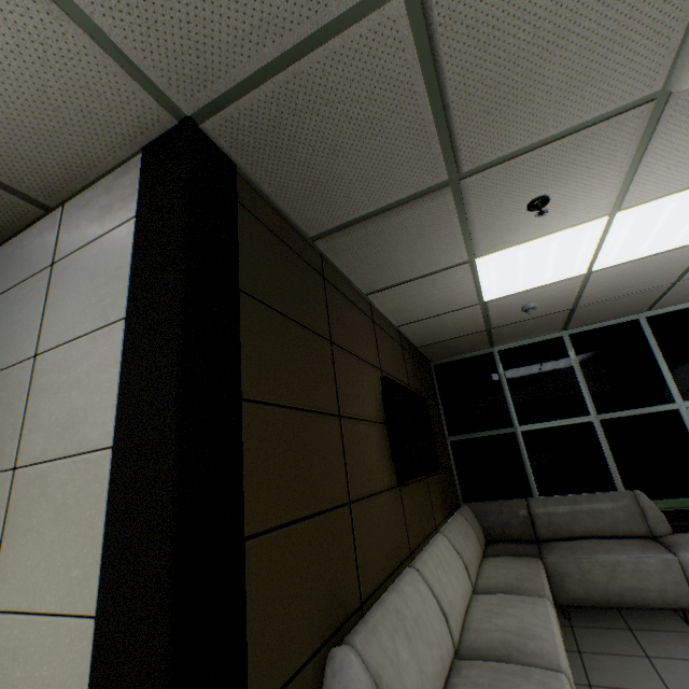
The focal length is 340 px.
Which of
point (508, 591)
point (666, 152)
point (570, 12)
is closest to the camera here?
point (570, 12)

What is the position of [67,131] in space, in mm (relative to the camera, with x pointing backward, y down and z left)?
(-1483, -916, 1194)

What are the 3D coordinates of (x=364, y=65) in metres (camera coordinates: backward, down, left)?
(-1.38, -1.12, -0.08)

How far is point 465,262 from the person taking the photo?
293cm

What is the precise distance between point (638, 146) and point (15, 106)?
3049mm

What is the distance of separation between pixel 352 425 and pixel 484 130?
1.83 meters

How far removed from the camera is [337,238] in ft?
7.86

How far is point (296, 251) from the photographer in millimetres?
2193

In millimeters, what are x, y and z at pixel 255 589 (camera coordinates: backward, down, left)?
(-1207, 858, 311)

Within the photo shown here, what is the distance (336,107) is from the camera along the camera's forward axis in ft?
5.00

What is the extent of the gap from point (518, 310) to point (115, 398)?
13.5 ft

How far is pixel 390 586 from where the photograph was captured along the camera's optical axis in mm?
2041

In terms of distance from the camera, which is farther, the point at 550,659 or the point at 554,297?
the point at 554,297

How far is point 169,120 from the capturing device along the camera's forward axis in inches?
58.6

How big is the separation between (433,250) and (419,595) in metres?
2.36

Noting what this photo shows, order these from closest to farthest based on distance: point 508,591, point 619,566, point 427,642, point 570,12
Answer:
point 570,12
point 427,642
point 508,591
point 619,566

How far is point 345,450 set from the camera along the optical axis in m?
2.11

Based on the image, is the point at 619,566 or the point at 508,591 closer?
the point at 508,591

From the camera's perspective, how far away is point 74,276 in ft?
5.27

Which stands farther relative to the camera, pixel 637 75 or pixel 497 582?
pixel 497 582

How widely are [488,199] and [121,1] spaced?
198 cm

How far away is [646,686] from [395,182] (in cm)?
404

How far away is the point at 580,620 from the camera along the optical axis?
11.8 feet
